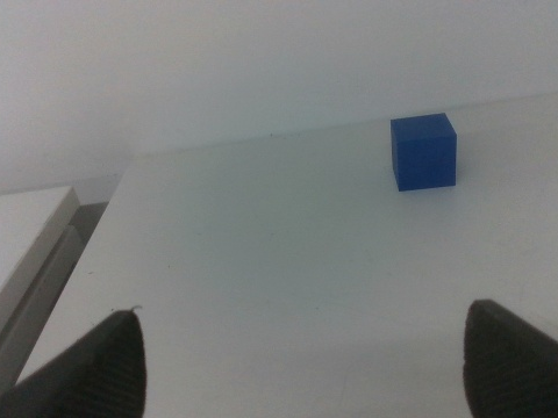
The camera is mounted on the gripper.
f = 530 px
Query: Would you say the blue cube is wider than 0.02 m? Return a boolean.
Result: True
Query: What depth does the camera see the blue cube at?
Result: Its depth is about 0.446 m.
